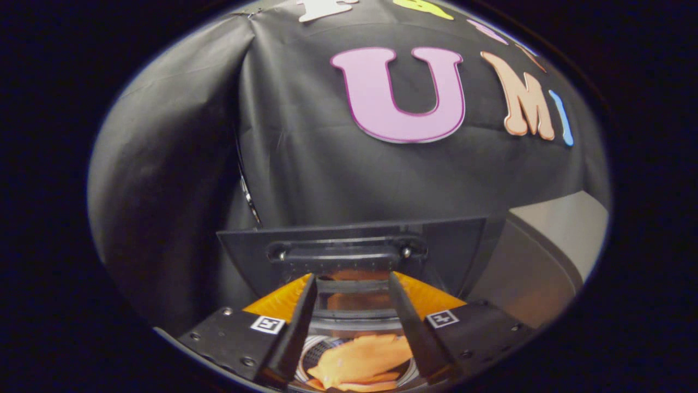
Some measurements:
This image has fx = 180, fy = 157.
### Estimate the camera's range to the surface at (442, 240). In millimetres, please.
I'd say 184 millimetres.

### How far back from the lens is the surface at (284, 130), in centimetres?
Close to 34.3 centimetres.

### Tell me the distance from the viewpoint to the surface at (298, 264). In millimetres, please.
Its depth is about 184 millimetres.

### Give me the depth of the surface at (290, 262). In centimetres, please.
The depth is 18.4 centimetres.

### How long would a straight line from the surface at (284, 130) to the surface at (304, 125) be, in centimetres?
It's about 4.6 centimetres.

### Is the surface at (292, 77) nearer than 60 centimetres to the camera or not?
Yes.

